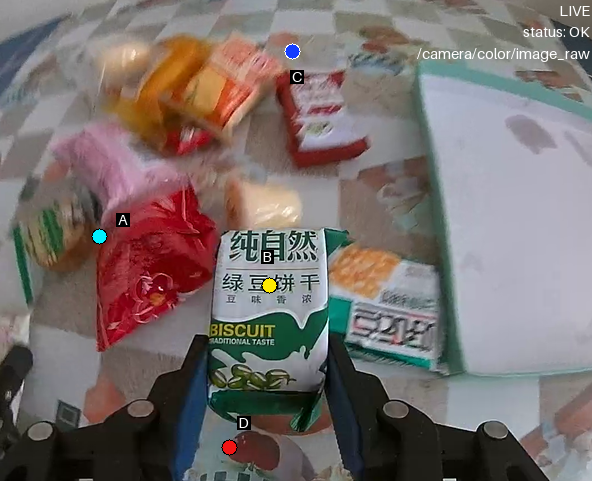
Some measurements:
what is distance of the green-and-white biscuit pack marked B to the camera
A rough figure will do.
The camera is 11 cm from the green-and-white biscuit pack marked B.
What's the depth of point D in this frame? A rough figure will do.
I'd say 15 cm.
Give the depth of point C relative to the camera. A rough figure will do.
About 29 cm.
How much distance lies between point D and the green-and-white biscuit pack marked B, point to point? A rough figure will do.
Somewhere around 10 cm.
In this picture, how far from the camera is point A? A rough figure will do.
Roughly 21 cm.
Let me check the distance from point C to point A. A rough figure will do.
The distance is about 24 cm.
